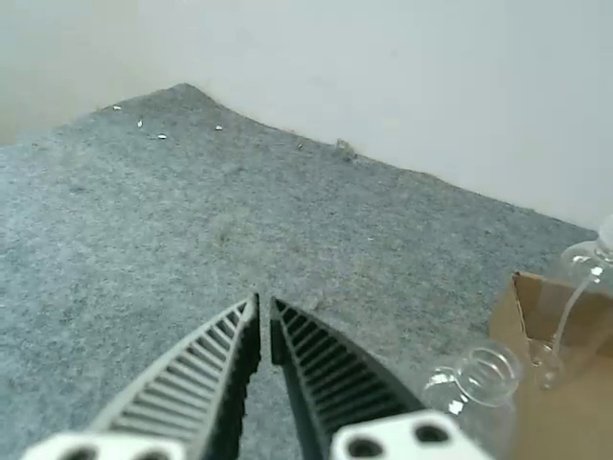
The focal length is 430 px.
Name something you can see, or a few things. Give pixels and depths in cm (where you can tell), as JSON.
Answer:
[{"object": "box", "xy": [551, 402], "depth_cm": 28.6}, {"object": "topless bottle", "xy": [473, 382]}]

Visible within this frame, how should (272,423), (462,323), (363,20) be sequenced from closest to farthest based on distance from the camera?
1. (272,423)
2. (462,323)
3. (363,20)

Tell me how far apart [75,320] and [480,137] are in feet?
1.466

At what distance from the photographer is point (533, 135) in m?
0.469

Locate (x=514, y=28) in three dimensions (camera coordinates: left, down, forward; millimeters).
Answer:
(-205, -199, 423)

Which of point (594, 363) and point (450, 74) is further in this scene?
point (450, 74)

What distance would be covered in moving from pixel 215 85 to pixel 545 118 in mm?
451

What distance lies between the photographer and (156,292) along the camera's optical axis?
34.9 cm

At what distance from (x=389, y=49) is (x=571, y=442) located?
41.3cm

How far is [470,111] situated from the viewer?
0.487 meters

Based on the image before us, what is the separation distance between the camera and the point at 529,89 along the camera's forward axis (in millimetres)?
446

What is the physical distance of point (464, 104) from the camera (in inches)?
19.13

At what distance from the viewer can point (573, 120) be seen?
1.449 feet

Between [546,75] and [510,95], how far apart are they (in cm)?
3.8

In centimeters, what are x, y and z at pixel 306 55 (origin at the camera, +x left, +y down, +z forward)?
(-0.1, -22.5, 55.0)

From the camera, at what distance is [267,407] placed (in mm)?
268

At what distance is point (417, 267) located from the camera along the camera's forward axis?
0.406 m
